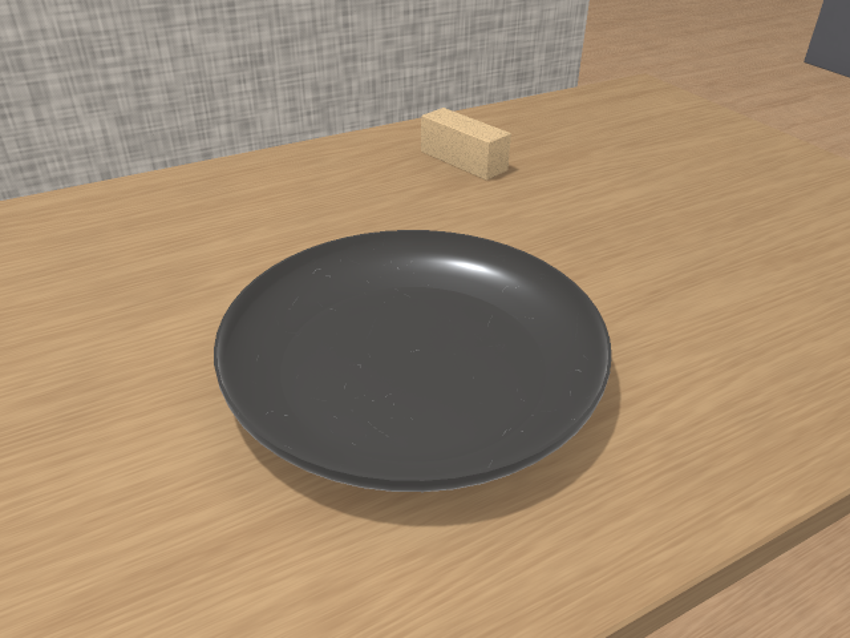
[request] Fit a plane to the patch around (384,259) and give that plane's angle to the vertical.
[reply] About 58°
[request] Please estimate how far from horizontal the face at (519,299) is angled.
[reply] About 21°
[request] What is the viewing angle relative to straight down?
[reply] About 53°
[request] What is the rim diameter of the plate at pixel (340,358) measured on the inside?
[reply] About 23.9 cm
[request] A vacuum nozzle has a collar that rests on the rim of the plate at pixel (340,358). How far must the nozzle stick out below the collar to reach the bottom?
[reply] About 2.8 cm
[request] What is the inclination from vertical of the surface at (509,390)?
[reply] About 90°
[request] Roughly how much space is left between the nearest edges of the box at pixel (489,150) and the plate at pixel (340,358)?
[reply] About 15.4 cm
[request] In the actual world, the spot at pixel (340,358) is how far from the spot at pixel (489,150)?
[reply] About 29.0 cm
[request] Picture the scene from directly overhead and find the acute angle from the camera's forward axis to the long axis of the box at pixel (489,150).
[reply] About 45°
